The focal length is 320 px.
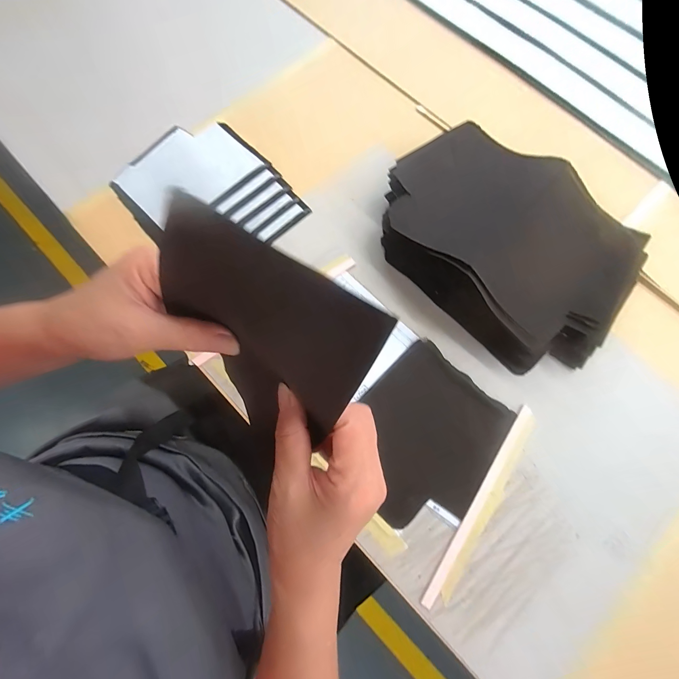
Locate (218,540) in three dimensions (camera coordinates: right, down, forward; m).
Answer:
(-0.118, 0.195, 0.310)

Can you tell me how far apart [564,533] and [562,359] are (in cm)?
17.7

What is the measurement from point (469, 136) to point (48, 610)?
0.52m

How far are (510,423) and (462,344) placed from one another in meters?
0.10

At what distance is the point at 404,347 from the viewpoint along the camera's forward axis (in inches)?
14.30

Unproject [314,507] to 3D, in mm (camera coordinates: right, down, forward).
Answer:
(-15, 98, 187)

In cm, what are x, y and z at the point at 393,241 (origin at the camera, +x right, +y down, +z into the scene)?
(6.3, -11.4, 37.2)

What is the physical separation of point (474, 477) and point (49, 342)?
369mm

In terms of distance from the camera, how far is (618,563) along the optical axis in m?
0.30

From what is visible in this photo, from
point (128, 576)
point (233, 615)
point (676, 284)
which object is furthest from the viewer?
point (676, 284)

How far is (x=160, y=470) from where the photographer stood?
33.4 centimetres

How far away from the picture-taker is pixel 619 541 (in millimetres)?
312

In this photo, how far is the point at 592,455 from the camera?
1.113 feet

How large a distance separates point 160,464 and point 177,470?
1.8cm

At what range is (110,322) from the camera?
7.60 inches

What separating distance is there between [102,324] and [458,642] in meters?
0.39

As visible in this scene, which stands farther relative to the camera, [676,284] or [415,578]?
[676,284]

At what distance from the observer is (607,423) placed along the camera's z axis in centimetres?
34.9

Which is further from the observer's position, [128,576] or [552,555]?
[552,555]

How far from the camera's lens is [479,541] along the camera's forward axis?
1.026ft

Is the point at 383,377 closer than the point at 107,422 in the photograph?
Yes

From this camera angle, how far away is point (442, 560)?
1.007ft

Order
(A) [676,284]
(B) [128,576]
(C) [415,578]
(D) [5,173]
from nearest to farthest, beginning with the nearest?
(B) [128,576] < (C) [415,578] < (A) [676,284] < (D) [5,173]
